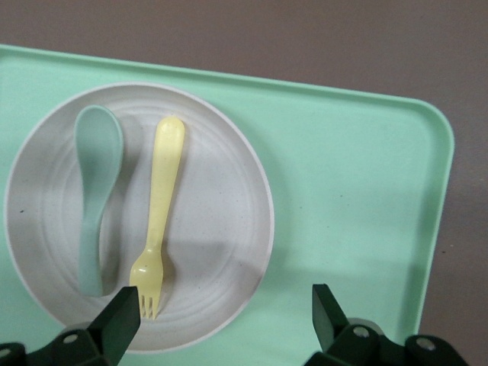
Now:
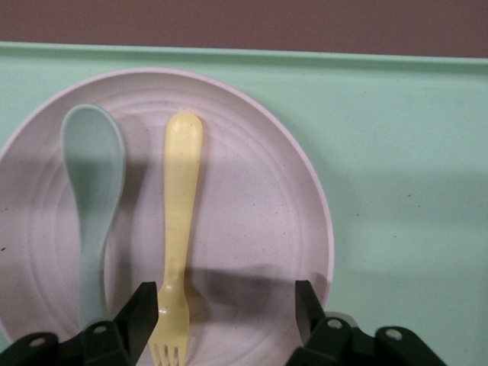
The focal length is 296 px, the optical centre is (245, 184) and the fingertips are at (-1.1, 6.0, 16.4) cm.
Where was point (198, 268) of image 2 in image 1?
[173, 239]
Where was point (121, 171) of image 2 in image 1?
[119, 159]
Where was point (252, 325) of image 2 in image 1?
[211, 286]
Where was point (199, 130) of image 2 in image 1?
[182, 131]
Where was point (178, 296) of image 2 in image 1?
[156, 258]
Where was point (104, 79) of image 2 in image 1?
[111, 88]
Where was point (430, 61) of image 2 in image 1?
[363, 95]
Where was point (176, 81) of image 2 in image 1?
[166, 94]
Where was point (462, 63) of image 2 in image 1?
[386, 99]
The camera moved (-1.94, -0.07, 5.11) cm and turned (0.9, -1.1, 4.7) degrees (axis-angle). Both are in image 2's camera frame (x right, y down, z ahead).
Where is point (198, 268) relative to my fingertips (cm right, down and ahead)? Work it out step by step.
Match in image 1: (173, 239)
Lens distortion: small
Corrected for the turn = (173, 239) rotated by (-0.9, 1.1, -4.7) degrees = (184, 249)
Parallax in y = 249 - 268 = -19 px
Pixels from centre = 249 - 184 = 65 px
Depth = (focal length · move down - pixels from centre · move ahead) / parallax = (296 · (-0.07) - 65 · 5.11) / (-19) = (-20.72 - 332.15) / (-19) = -352.87 / (-19) = 18.6 cm
Right of the camera = (x - centre x) · depth / focal length = (198 - 245) · 18.6 / 296 = -3.0 cm
Down from the camera = (y - centre y) · depth / focal length = (268 - 184) · 18.6 / 296 = 5.3 cm
From the fingertips = (right, down, depth) - fingertips = (-3.0, 5.3, 18.6) - (-1.1, 6.0, 16.4) = (-1.9, -0.7, 2.2) cm
Between the fingers? no
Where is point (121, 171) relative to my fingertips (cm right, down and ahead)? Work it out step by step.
Match in image 1: (119, 159)
Lens distortion: small
Corrected for the turn = (119, 159) rotated by (-0.9, 1.1, -4.7) degrees = (124, 174)
Parallax in x = 124 - 121 = 3 px, too small to triangulate
Estimated depth ≈ 16.5 cm
Right of the camera = (x - centre x) · depth / focal length = (121 - 245) · 16.5 / 296 = -6.9 cm
Down from the camera = (y - centre y) · depth / focal length = (171 - 184) · 16.5 / 296 = -0.7 cm
From the fingertips = (right, down, depth) - fingertips = (-6.9, -0.7, 16.5) - (-1.1, 6.0, 16.4) = (-5.8, -6.7, 0.1) cm
Between the fingers? no
